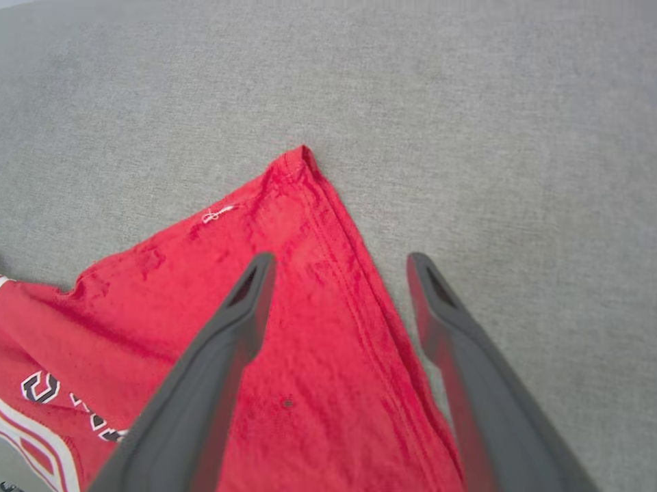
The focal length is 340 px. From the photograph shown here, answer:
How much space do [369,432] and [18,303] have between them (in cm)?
27.4

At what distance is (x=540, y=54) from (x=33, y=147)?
43.2 centimetres

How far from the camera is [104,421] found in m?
0.218

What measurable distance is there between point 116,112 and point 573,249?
0.362 m

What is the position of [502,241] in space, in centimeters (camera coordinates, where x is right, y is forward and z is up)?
(10.3, 19.6, 0.3)

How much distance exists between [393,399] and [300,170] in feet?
0.501

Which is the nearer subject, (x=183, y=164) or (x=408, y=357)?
(x=408, y=357)

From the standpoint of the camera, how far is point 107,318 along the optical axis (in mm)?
243

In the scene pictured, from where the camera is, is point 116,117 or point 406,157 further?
point 116,117

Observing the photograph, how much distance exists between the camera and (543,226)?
0.633ft

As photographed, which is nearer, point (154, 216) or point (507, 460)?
point (507, 460)

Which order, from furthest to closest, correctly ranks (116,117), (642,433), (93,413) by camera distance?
(116,117)
(93,413)
(642,433)

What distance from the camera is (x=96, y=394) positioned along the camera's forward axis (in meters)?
0.219

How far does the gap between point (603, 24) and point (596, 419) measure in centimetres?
26.0

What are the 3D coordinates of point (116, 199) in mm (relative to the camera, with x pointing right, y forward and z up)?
(-169, 267, 37)

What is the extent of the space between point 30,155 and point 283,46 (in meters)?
0.255

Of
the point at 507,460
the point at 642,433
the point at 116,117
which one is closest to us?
the point at 507,460

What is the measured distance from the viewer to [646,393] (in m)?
0.167

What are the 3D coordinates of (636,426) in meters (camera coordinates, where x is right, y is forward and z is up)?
(0.161, 0.165, -0.094)

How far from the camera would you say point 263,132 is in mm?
251

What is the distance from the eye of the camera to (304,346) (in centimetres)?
20.7

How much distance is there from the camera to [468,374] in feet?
0.223

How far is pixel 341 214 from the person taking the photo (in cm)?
21.9
